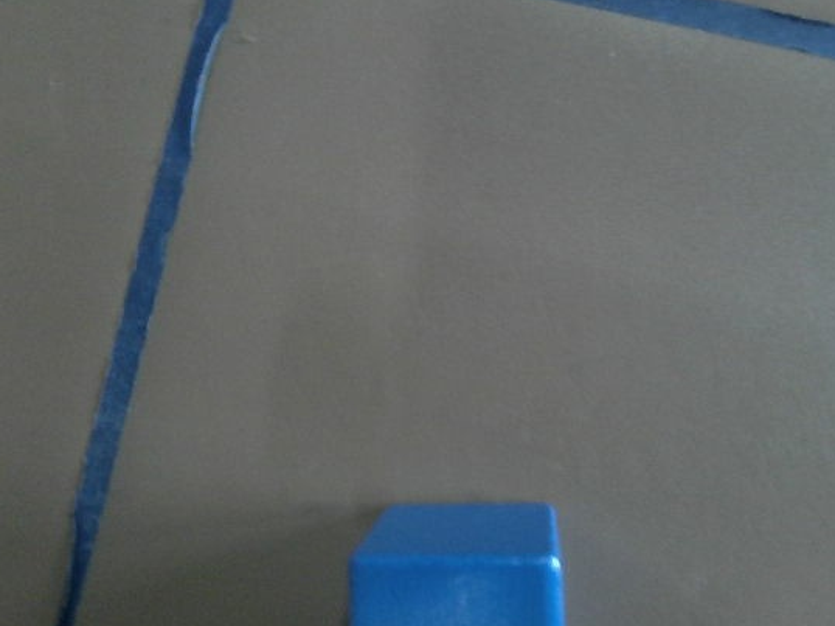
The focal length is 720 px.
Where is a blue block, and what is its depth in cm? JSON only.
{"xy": [457, 584], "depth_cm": 16.8}
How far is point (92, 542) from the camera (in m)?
0.226
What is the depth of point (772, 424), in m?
0.208
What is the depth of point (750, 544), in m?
0.209
